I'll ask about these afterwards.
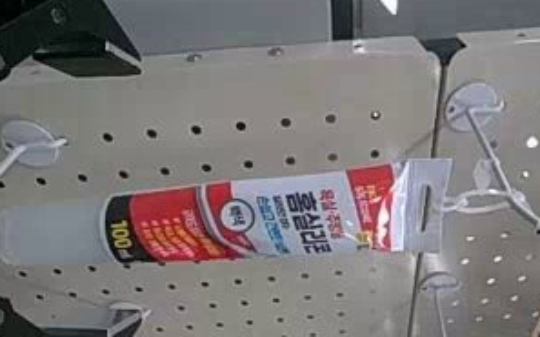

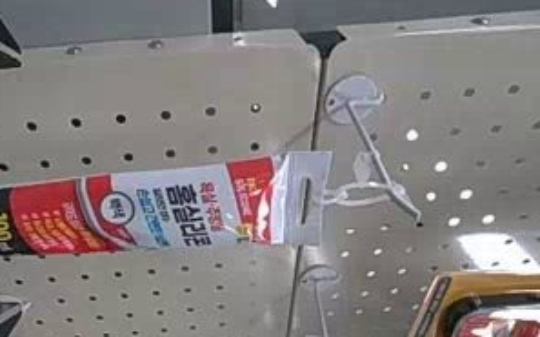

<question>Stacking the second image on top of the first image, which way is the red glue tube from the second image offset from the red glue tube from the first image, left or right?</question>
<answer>left</answer>
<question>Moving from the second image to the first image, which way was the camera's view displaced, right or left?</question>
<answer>left</answer>
